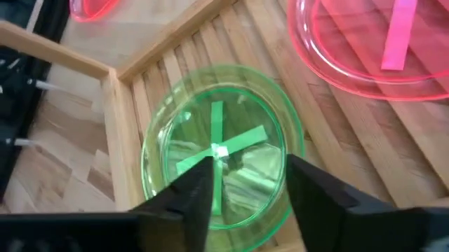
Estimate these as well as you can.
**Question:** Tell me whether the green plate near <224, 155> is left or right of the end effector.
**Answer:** left

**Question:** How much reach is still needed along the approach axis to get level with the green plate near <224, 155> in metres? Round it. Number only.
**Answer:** 0.09

